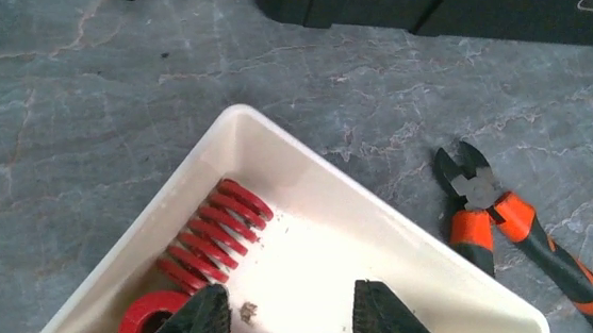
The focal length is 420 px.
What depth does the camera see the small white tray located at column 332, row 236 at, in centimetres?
21.2 centimetres
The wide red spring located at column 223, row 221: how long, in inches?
2.0 inches
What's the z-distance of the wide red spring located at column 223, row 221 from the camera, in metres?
0.185 metres
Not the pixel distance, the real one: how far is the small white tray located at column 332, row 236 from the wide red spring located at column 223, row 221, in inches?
2.3 inches
